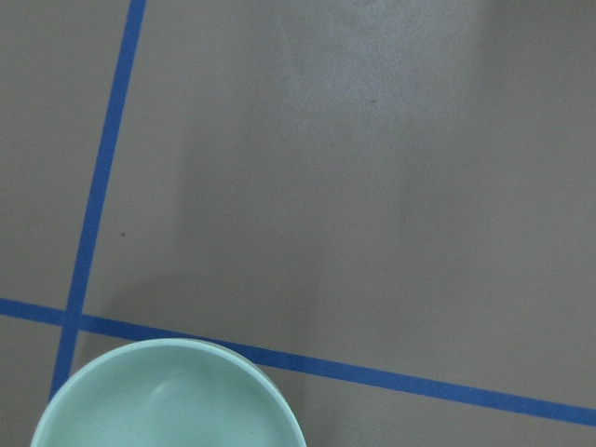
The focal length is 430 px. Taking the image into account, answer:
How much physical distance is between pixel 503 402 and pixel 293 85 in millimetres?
229

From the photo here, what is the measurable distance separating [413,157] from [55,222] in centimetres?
22.3

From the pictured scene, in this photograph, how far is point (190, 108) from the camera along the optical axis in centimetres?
26.5

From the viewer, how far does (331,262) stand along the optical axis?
0.26 m

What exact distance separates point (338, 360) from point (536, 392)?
0.12 m

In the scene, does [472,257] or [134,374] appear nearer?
[134,374]

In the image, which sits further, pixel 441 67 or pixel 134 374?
pixel 441 67

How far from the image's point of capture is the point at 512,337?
0.839ft

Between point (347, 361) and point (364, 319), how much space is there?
0.088 feet

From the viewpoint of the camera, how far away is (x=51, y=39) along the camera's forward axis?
0.27 meters

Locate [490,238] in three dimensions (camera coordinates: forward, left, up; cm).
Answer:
(25.9, -11.6, -1.0)

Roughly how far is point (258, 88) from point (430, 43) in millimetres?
110

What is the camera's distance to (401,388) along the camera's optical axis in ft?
0.84

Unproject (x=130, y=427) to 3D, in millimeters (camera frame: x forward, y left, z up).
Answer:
(248, 97, -119)

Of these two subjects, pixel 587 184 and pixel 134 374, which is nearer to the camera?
pixel 134 374

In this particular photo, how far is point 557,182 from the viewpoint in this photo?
0.852 feet

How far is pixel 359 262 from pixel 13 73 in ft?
0.81

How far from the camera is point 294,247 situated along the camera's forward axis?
260mm

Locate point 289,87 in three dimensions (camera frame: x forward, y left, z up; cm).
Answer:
(26.5, 0.6, 8.3)

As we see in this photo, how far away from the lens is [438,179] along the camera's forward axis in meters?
0.26

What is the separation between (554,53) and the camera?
264 millimetres
